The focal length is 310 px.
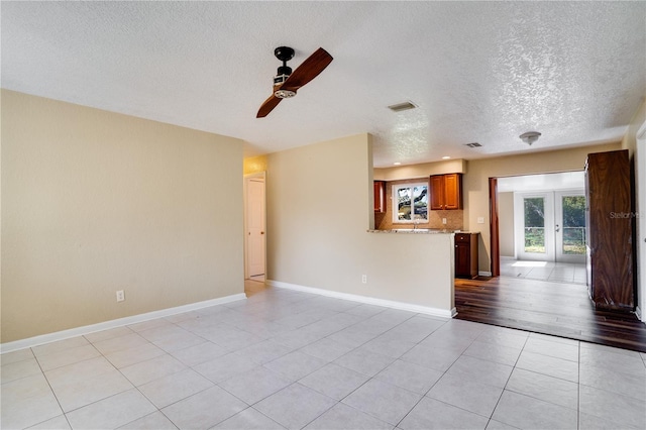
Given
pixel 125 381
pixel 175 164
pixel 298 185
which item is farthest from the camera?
pixel 298 185

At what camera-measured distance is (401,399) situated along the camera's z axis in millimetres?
2111

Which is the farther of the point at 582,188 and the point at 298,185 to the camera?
the point at 582,188

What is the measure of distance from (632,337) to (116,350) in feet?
16.7

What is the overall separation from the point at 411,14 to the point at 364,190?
2829 mm

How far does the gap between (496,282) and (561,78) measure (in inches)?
171

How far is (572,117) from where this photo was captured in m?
3.86

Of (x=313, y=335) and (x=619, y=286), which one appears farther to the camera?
(x=619, y=286)

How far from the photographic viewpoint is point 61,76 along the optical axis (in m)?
2.76

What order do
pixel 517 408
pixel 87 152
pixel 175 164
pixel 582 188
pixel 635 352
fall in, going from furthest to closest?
1. pixel 582 188
2. pixel 175 164
3. pixel 87 152
4. pixel 635 352
5. pixel 517 408

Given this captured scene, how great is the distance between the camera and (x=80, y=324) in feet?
11.1

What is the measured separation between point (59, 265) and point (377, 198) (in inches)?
252

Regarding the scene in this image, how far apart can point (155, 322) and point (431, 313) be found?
3.45m

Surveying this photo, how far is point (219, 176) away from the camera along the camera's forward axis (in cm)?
468

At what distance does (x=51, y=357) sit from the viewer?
9.25ft

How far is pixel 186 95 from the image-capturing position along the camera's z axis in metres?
3.19

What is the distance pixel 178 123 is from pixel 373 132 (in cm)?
271

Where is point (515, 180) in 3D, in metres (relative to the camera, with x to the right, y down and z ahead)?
(4.87, -0.88, 7.88)

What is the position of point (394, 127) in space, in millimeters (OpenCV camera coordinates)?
(995, -1220, 4352)

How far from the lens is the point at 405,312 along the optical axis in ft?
13.7

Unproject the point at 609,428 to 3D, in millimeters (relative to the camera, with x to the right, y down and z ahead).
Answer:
(1651, 1232, 1797)

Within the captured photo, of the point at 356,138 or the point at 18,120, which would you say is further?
the point at 356,138

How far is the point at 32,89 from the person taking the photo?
9.86 feet
